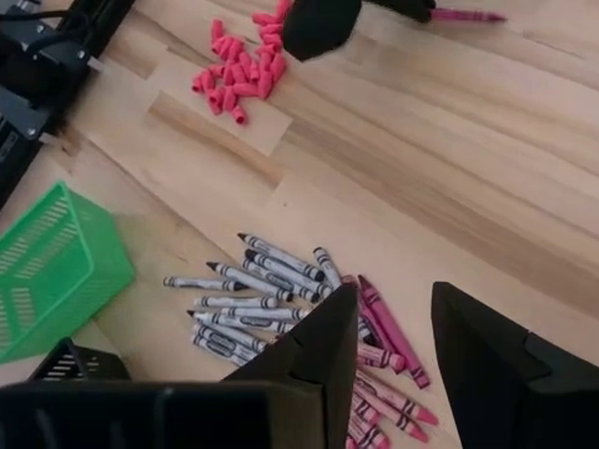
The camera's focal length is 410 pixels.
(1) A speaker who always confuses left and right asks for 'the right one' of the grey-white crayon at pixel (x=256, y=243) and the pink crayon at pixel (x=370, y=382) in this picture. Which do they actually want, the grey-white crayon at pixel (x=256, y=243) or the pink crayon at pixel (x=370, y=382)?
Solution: The grey-white crayon.
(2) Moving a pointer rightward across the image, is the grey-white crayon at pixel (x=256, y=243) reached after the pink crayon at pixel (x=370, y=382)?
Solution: No.
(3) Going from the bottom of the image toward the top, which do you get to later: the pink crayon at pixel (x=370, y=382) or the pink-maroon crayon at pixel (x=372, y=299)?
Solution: The pink-maroon crayon.
